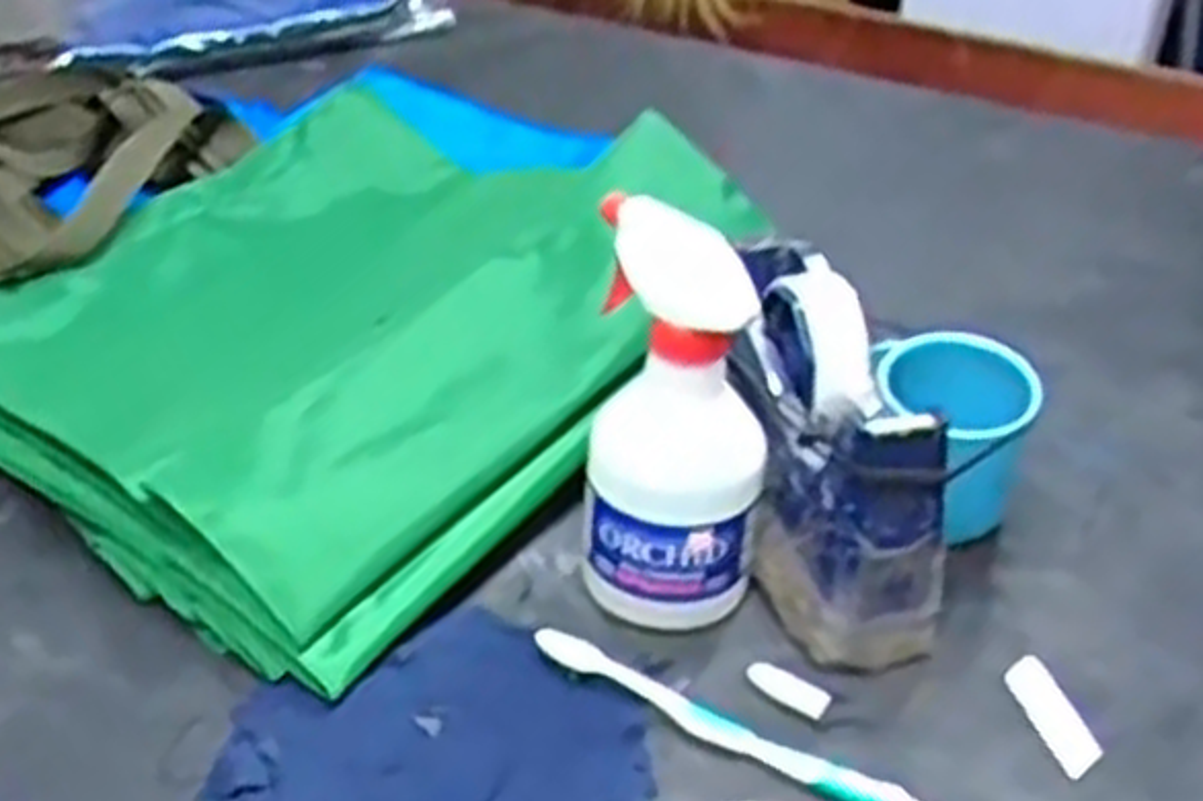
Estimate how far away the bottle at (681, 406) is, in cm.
62.9
